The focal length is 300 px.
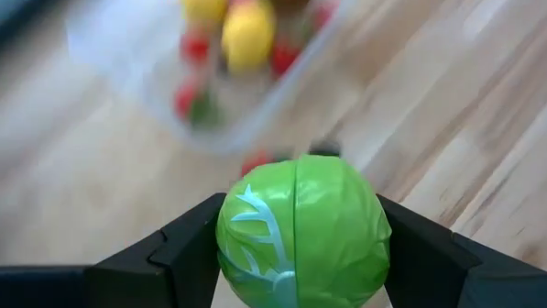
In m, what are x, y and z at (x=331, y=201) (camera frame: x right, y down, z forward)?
(0.015, 0.012, 0.077)

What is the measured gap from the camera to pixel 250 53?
25.0 centimetres

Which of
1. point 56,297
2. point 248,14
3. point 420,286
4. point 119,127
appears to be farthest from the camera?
point 119,127

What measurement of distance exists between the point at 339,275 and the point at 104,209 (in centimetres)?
24.1

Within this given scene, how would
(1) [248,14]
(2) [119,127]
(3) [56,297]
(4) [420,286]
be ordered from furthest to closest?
1. (2) [119,127]
2. (1) [248,14]
3. (4) [420,286]
4. (3) [56,297]

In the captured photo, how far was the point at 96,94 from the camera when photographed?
270mm

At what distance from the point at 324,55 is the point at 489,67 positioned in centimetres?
15.0

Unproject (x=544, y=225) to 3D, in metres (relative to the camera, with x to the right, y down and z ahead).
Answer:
(0.228, 0.060, 0.245)

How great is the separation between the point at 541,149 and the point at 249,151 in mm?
256

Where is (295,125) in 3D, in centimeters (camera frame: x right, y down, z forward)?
(1.9, -2.4, 26.1)

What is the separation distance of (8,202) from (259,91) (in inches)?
9.41

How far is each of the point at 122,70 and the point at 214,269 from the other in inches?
9.77

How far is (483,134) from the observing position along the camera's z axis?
258mm

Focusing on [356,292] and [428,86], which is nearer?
[356,292]

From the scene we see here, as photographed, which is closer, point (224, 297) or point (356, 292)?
point (356, 292)

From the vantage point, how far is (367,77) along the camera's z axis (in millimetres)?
268

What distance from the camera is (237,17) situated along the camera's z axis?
0.234 meters

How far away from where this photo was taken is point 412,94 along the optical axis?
265mm

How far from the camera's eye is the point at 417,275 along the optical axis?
0.073 m

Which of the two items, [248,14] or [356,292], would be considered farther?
[248,14]

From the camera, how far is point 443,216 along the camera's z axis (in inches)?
9.74

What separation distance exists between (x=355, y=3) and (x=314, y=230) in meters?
0.270

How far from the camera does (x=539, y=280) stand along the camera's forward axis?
44 millimetres
